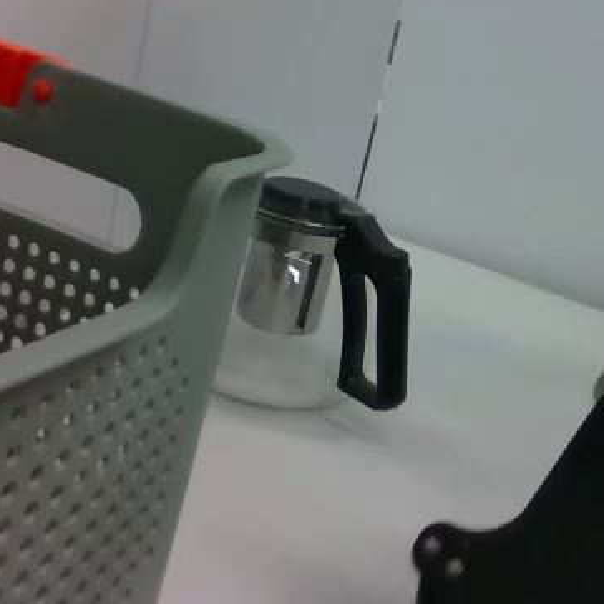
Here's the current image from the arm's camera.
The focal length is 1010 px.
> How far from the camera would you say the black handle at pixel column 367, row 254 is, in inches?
Somewhere near 21.6in.
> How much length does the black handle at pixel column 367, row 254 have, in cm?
Around 10.8cm, longest side.
